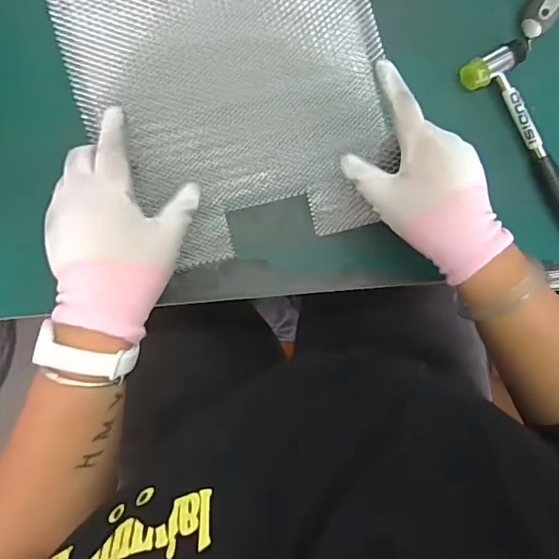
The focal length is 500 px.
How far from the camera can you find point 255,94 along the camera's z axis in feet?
1.46

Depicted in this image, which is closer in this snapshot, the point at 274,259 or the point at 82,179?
the point at 82,179

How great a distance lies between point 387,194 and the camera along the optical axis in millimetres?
386

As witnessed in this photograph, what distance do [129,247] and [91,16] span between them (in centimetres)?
19.1

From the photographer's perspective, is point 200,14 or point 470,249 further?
point 200,14

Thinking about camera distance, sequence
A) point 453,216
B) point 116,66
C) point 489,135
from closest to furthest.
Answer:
point 453,216, point 116,66, point 489,135

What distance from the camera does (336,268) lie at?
0.46 metres

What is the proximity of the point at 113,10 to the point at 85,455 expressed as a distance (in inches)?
13.42

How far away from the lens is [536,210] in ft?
1.53

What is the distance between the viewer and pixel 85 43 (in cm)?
40.5

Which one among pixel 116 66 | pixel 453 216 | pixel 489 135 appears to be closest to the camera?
pixel 453 216

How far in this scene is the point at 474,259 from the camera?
1.195 ft

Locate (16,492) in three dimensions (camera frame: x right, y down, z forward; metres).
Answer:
(-0.175, 0.143, 0.369)

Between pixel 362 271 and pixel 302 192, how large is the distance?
9.1 cm

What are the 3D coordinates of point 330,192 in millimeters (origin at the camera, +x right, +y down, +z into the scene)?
(47, -79, 449)

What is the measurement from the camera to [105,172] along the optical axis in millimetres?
374

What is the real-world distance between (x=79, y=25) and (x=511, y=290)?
39.3 cm

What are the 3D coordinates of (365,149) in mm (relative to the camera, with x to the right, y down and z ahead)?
(76, -113, 425)

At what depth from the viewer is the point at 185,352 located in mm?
657

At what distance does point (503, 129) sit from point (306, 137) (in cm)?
19.3

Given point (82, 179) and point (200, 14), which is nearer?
point (82, 179)

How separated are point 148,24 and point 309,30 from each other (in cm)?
13.4

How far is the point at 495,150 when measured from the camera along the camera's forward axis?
470 millimetres
